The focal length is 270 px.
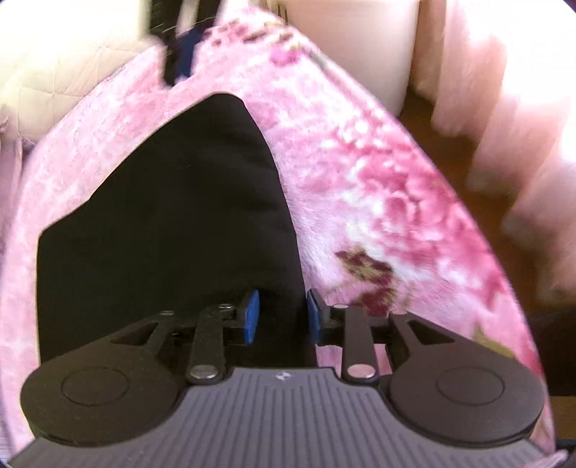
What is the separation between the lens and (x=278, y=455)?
39 millimetres

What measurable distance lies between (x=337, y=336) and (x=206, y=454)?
0.230 ft

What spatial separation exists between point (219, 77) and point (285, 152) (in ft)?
0.666

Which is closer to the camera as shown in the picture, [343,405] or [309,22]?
[343,405]

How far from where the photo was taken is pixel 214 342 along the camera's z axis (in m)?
0.075

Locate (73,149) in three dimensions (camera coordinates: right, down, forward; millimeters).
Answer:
(-443, -175, 428)

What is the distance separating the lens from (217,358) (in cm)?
6.7

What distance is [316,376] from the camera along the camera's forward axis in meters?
0.061

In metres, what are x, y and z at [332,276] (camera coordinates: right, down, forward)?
(0.041, 0.036, 0.213)

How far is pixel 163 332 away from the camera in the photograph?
3.07 inches

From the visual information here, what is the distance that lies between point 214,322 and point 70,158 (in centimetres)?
56.3

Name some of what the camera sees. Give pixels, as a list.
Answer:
- pink floral blanket (377,187)
- wooden floor (446,144)
- black garment (173,223)
- white cabinet (352,43)

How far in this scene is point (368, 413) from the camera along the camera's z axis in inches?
1.82

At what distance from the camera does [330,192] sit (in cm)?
24.2

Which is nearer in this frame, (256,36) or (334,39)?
(256,36)

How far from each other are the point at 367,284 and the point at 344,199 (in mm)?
79

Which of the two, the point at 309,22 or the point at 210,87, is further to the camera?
the point at 309,22

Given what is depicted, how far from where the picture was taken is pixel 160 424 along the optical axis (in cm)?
4.3
